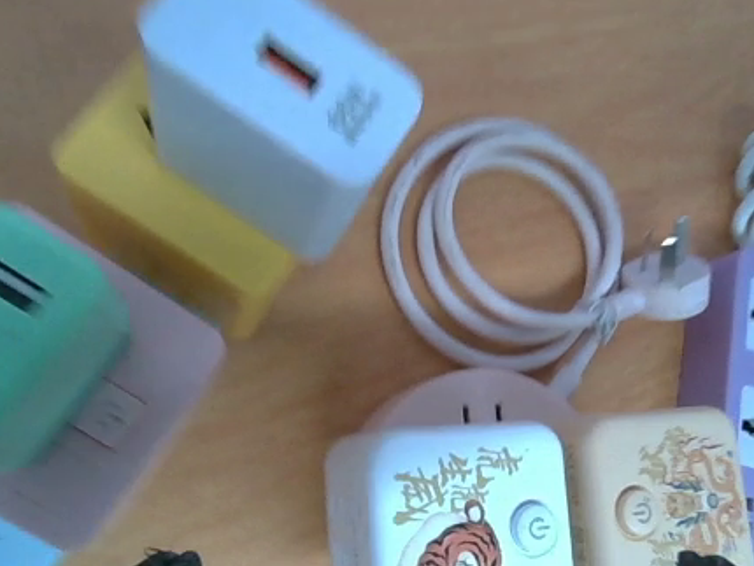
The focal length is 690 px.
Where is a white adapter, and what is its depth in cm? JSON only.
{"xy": [281, 109], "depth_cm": 12.6}
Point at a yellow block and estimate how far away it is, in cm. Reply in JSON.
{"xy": [144, 216], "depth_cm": 16.3}
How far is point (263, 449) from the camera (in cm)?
24.7
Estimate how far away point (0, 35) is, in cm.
23.9
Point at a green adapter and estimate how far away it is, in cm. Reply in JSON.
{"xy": [4, 325], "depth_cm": 11.0}
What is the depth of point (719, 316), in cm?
29.9
